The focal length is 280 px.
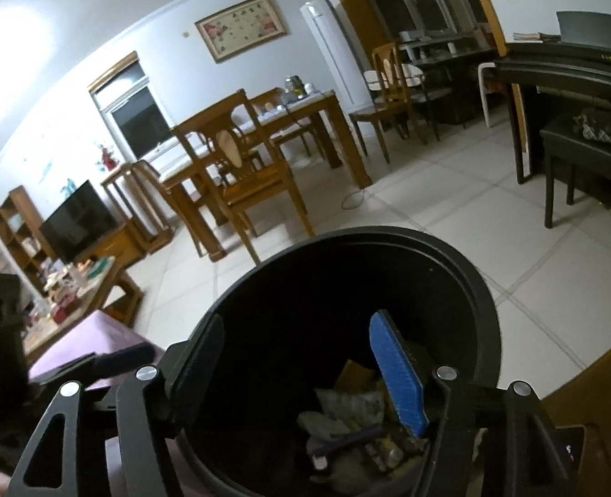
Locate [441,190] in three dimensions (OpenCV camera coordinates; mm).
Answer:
(900, -378, 1679)

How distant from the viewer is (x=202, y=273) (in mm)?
2106

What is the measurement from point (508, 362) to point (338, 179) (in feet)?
6.854

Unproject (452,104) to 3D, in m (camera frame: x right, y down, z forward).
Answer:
(1.523, -1.475, 2.341)

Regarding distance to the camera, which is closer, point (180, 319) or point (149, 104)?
point (180, 319)

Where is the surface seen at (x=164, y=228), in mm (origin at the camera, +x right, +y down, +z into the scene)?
(-1772, -259, 3230)

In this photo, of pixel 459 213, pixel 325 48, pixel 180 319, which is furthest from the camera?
pixel 325 48

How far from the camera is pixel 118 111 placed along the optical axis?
2.805 m

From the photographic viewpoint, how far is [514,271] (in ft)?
3.201

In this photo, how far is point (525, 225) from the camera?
1.122 meters

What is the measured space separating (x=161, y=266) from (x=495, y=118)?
389.5cm

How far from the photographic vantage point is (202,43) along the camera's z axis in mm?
2677

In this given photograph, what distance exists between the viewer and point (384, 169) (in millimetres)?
2257

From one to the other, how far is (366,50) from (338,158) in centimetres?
170.5

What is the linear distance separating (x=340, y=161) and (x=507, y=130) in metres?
1.760

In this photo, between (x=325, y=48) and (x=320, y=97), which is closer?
(x=320, y=97)

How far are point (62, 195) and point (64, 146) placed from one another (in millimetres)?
726

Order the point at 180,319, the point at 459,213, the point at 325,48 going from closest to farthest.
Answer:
the point at 459,213
the point at 180,319
the point at 325,48

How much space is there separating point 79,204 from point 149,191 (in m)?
1.007

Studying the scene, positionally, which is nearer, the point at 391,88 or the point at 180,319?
the point at 180,319

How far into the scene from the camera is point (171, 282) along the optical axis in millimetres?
2222

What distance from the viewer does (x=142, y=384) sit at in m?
0.069

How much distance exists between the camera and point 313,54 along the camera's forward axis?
3.054 m
